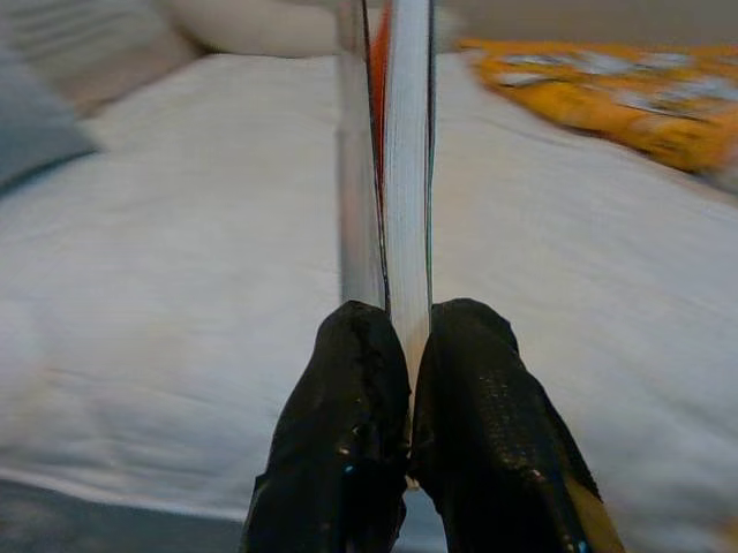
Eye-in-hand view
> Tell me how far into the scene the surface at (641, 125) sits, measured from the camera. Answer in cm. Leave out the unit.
65.5
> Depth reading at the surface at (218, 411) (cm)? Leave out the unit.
35.7
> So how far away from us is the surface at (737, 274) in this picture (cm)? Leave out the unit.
44.1
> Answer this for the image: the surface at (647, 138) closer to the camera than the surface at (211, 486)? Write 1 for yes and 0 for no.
0
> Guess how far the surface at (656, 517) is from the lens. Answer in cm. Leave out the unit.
32.9
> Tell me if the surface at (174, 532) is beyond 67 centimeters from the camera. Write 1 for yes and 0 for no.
0
